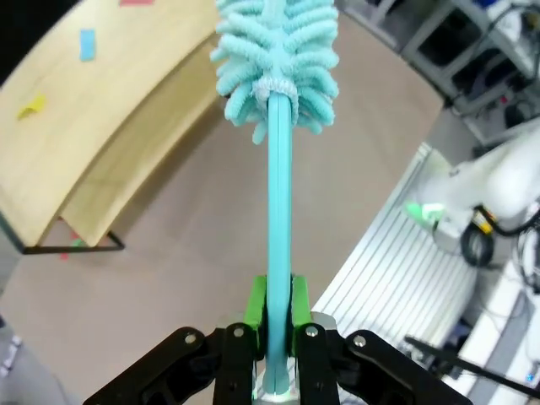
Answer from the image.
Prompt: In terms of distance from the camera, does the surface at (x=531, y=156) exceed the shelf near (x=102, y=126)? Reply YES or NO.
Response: YES

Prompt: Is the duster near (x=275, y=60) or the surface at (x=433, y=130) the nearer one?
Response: duster near (x=275, y=60)

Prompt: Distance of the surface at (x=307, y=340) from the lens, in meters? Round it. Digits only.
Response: 0.10

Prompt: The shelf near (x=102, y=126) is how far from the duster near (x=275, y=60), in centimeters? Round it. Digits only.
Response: 25

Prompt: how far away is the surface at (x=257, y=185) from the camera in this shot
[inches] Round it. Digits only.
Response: 25

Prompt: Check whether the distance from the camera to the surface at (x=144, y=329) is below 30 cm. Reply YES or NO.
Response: NO

